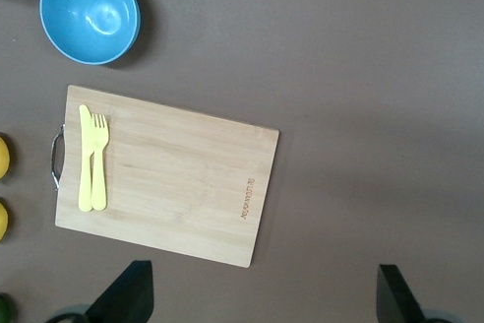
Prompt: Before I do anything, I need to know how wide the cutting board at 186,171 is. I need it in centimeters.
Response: 32.4

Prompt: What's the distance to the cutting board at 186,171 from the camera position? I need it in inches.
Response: 23.8

